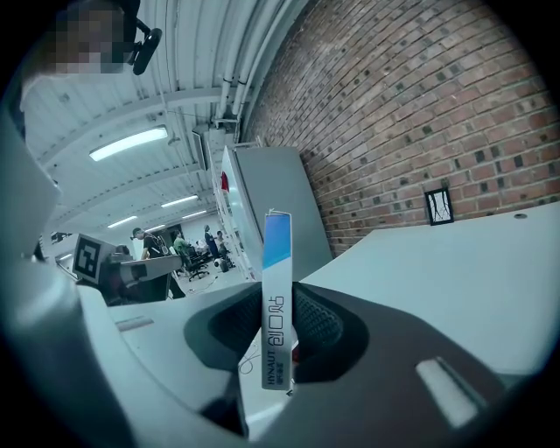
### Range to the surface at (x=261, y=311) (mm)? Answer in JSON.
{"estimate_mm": 91}

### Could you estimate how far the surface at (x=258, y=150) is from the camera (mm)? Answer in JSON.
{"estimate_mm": 835}

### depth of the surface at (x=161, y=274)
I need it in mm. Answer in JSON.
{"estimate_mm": 159}

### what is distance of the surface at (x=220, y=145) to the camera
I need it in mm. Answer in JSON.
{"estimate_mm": 2072}

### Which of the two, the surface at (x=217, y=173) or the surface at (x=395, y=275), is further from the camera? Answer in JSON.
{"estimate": "surface at (x=217, y=173)"}

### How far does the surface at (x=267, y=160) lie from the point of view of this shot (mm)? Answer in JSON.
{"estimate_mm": 856}

